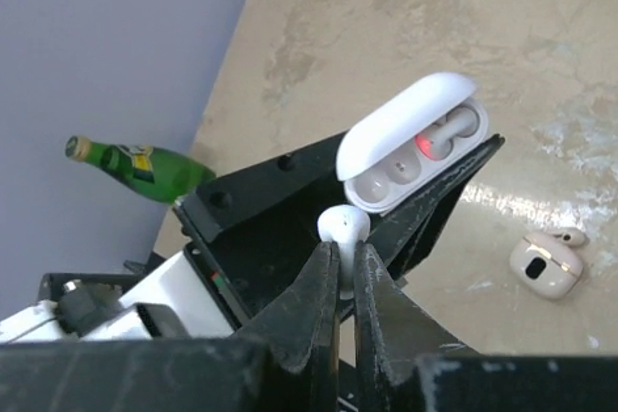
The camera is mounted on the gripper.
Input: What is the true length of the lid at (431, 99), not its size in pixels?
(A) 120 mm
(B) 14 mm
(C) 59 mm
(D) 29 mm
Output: (C) 59 mm
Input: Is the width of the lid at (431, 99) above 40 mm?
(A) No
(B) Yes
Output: (A) No
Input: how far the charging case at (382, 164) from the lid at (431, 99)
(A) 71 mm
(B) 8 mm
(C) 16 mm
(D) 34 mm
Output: (D) 34 mm
